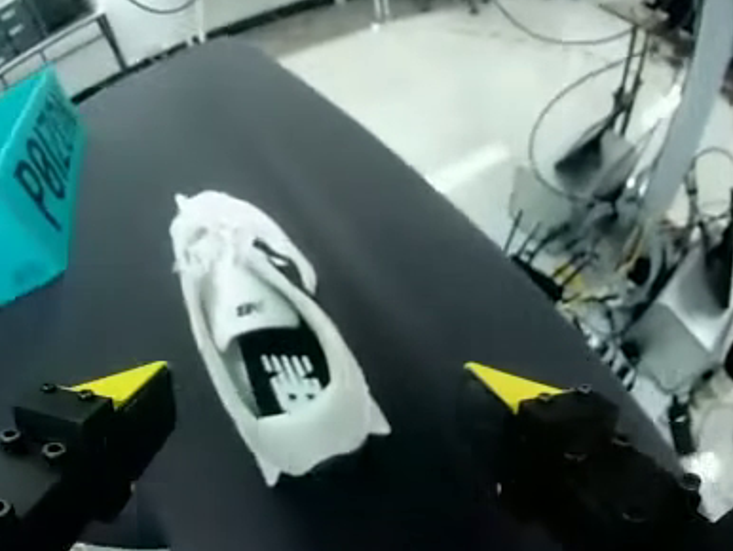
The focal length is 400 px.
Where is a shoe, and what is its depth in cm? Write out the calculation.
Pixel: (287, 379)
Opposite edges: (202, 355), (314, 301)
Span in the image = √((314 - 202)² + (355 - 301)²) = 124 px
Real span ≈ 7.8 cm
Distance from the camera = focal length · real span / span in the image = 400 · 7.8 / 124 = 25.2 cm
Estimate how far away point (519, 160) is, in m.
1.504
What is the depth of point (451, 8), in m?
2.866
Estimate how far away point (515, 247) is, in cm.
108.3
